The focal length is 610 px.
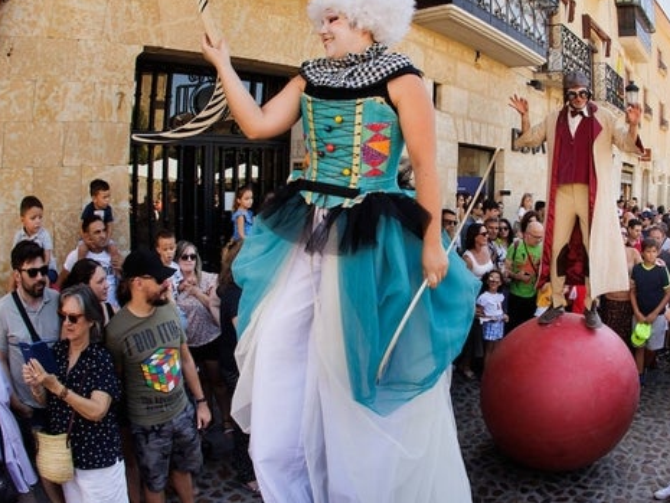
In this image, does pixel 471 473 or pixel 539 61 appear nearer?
pixel 471 473

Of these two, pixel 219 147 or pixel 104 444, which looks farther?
pixel 219 147

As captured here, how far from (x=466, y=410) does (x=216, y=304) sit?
2.39m

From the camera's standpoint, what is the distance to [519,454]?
158 inches

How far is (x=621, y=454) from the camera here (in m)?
4.53

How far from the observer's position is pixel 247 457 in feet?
14.5

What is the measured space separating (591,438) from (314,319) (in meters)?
2.61

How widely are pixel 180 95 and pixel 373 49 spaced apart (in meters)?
6.32

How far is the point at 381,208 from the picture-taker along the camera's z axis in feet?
6.94

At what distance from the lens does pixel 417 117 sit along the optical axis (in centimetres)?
214

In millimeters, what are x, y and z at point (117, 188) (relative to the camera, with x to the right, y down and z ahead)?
(-2327, -702, 7015)

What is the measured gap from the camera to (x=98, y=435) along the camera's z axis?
340 centimetres

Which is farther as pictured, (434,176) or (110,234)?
(110,234)

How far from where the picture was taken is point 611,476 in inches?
165

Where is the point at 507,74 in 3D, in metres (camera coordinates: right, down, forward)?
(3.71, -3.81, 12.63)

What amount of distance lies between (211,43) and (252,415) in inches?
49.9

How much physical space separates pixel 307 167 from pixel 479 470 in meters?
2.92

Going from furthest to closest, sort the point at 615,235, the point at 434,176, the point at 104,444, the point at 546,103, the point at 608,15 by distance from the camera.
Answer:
the point at 608,15
the point at 546,103
the point at 615,235
the point at 104,444
the point at 434,176

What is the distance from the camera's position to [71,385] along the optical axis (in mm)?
3361

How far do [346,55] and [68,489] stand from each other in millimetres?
2705

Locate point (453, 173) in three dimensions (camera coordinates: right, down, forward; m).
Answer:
(2.15, -1.41, 10.88)

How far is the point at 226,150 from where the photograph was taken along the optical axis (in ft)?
28.0

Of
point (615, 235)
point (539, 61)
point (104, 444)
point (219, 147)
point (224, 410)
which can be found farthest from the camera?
point (539, 61)
